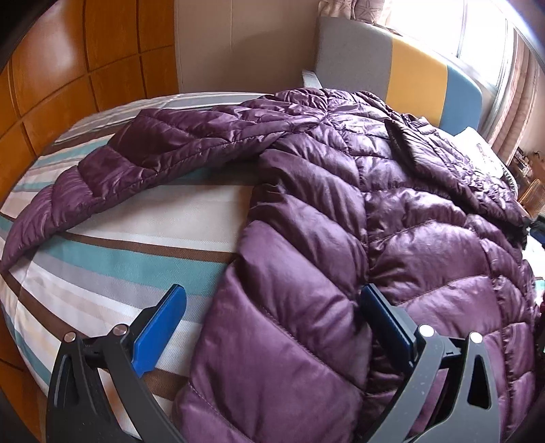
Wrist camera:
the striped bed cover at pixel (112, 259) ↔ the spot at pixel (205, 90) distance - 150.3 cm
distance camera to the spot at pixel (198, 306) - 11.6 cm
